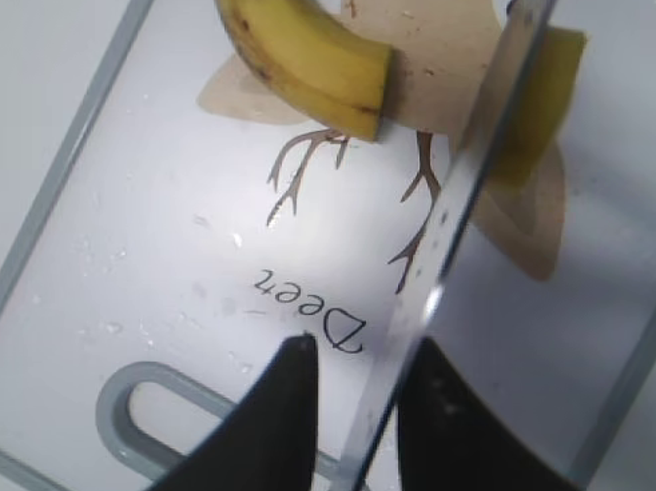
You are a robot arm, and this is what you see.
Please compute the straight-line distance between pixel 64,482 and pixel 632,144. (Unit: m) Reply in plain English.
The straight-line distance between pixel 64,482 and pixel 632,144 is 0.243 m.

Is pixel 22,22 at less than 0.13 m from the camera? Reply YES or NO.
NO.

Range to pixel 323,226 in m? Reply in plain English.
The picture puts pixel 323,226 at a depth of 0.239 m.

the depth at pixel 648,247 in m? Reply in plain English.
Pixel 648,247 has a depth from the camera of 0.226 m.

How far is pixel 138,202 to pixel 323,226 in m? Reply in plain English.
The Euclidean distance from pixel 138,202 to pixel 323,226 measures 0.071 m.

